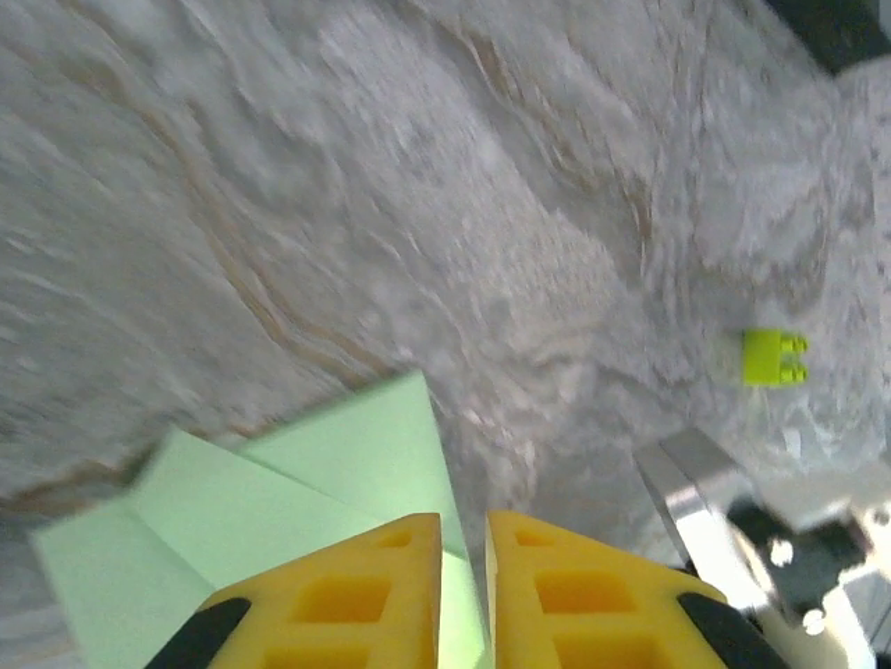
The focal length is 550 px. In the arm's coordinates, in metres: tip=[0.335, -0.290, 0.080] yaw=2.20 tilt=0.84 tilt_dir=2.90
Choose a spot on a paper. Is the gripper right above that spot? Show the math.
Paper: at (320, 460)
Going straight down, the gripper lands at: (300, 481)
Error right in the image ≈ 0.006 m
Error up in the image ≈ 0.004 m
Image right, in the arm's axes = (cos(yaw), sin(yaw)) = (cos(2.20), sin(2.20)) = (-0.589, 0.808)
Image up, in the arm's axes = (-sin(yaw), cos(yaw)) = (-0.808, -0.589)
Move = error right · image right + error up · image up = 0.006 · (-0.589, 0.808) + 0.004 · (-0.808, -0.589) = (-0.007, 0.002) m
Target = tip + move = (0.335, -0.290) + (-0.007, 0.002) = (0.328, -0.288) m
Length of the move = √((-0.007)² + 0.002²) = 0.007 m
Lined up (within 0.02 m)? 0.007 < 0.02, so yes
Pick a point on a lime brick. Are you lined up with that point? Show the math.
Lime brick: at (774, 358)
Going straight down, the gripper lands at: (300, 481)
Error right in the image ≈ 0.265 m
Error up in the image ≈ 0.033 m
Image right, in the arm's axes = (cos(yaw), sin(yaw)) = (cos(2.20), sin(2.20)) = (-0.589, 0.808)
Image up, in the arm's axes = (-sin(yaw), cos(yaw)) = (-0.808, -0.589)
Move = error right · image right + error up · image up = 0.265 · (-0.589, 0.808) + 0.033 · (-0.808, -0.589) = (-0.183, 0.195) m
Target = tip + move = (0.335, -0.290) + (-0.183, 0.195) = (0.152, -0.095) m
Length of the move = √((-0.183)² + 0.195²) = 0.267 m
Lined up (within 0.02 m)? 0.267 ≥ 0.02, so no
